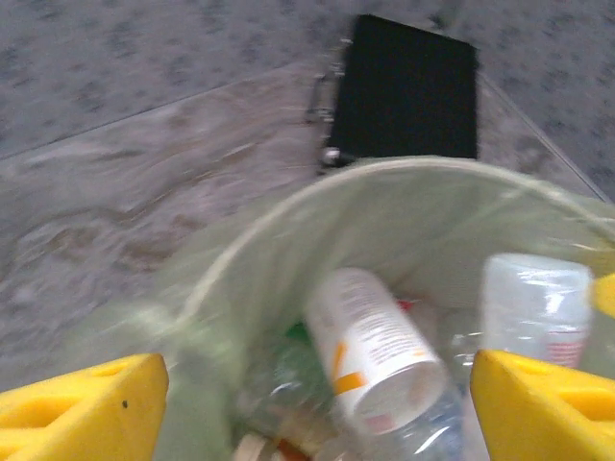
Operator: Would the white bottle at pixel column 534, row 303 have to move left to line up with the gripper?
Options: Yes | No
Robot: Yes
Operator: Determine if the frosted cream-labelled bottle at pixel column 385, row 374 sits right or left of the white bottle at pixel column 534, row 303 in the picture.
Options: right | left
Robot: left
Operator: Image-space vertical direction needed to move the white bottle at pixel column 534, row 303 onto the frosted cream-labelled bottle at pixel column 385, row 374: up or down?
Options: up | down
Robot: down
